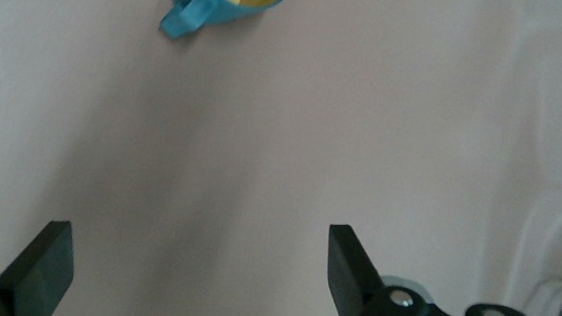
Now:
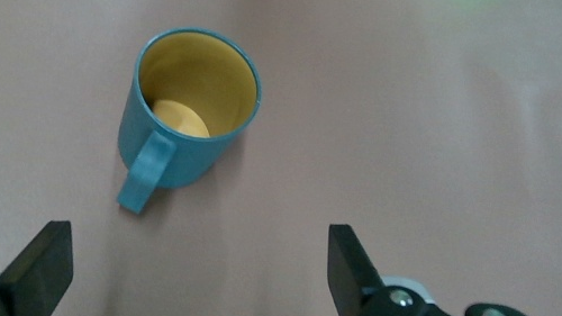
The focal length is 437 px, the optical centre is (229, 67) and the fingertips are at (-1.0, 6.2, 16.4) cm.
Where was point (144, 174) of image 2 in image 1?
[190, 19]
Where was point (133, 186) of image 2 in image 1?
[177, 21]
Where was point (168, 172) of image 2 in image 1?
[206, 21]
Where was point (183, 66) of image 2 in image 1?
out of view
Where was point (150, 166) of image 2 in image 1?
[195, 15]
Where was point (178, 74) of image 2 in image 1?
out of view
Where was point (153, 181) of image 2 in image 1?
[195, 26]
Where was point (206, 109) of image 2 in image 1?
out of view
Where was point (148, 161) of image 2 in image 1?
[196, 11]
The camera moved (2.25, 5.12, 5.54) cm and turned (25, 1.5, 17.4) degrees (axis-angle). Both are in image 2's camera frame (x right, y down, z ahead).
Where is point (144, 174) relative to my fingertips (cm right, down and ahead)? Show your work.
Match in image 1: (190, 19)
Lens distortion: small
Without the rotation = (190, 19) rotated by (-25, -1.5, -17.4) degrees = (193, 229)
Parallax in y = 229 − 174 = 55 px
Pixels from centre = 229 − 67 = 162 px
Depth = (focal length × move down − pixels from centre × move ahead) ÷ parallax = (437 × 5.12 − 162 × 5.54) ÷ 55 = (2237.44 − 897.48) ÷ 55 = 1339.96 ÷ 55 = 24.4 cm
Right of the camera = (x − centre x) × depth ÷ focal length = (144 − 229) × 24.4 ÷ 437 = -4.7 cm
Down from the camera = (y − centre y) × depth ÷ focal length = (174 − 67) × 24.4 ÷ 437 = 6.0 cm
From the fingertips = (right, down, depth) − fingertips = (-4.7, 6.0, 24.4) − (-1.0, 6.2, 16.4) = (-3.7, -0.2, 8.0) cm
Is that point where the fingertips would close? no
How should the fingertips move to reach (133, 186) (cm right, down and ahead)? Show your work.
Match in image 1: (177, 21)
Lens distortion: small
Without the rotation = (177, 21) rotated by (-25, -1.5, -17.4) degrees = (180, 236)
Parallax in y = 236 − 186 = 50 px
Pixels from centre = 236 − 67 = 169 px
Depth = (focal length × move down − pixels from centre × move ahead) ÷ parallax = (437 × 5.12 − 169 × 5.54) ÷ 50 = (2237.44 − 936.26) ÷ 50 = 1301.18 ÷ 50 = 26.0 cm
Right of the camera = (x − centre x) × depth ÷ focal length = (133 − 229) × 26.0 ÷ 437 = -5.7 cm
Down from the camera = (y − centre y) × depth ÷ focal length = (186 − 67) × 26.0 ÷ 437 = 7.1 cm
From the fingertips = (right, down, depth) − fingertips = (-5.7, 7.1, 26.0) − (-1.0, 6.2, 16.4) = (-4.7, 0.9, 9.6) cm
Is that point where the fingertips would close? no
